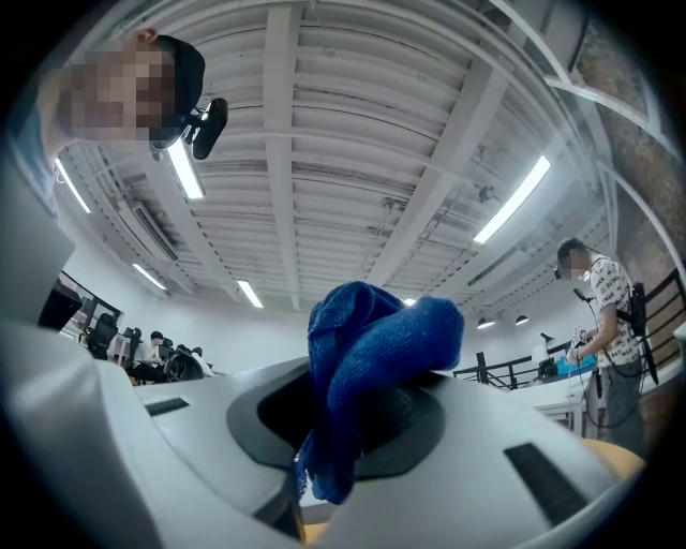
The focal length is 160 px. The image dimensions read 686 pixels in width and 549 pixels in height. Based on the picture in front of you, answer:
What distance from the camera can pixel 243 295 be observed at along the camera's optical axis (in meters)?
3.84

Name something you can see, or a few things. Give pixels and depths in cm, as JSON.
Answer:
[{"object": "cloth", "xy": [370, 370], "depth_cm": 6.7}]

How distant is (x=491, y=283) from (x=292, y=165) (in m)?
4.39

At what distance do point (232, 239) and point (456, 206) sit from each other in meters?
3.48

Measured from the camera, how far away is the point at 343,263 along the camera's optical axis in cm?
292.0

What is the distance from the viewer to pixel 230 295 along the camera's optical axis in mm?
3592

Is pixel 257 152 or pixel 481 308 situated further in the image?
pixel 481 308

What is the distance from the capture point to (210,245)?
2535 millimetres

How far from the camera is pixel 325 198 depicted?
1.85 metres

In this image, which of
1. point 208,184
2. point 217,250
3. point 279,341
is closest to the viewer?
point 208,184

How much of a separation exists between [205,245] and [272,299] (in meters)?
2.18

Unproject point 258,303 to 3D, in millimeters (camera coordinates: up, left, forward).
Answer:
(-659, 1763, 3197)

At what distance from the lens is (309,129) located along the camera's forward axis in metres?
1.14

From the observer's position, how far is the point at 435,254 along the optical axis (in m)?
2.64

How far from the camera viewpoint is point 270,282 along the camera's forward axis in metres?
3.62

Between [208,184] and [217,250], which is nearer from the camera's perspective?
[208,184]

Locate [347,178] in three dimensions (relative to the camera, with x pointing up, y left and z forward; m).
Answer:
(1.036, -0.065, 1.631)

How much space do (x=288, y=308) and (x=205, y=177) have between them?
3.36 meters
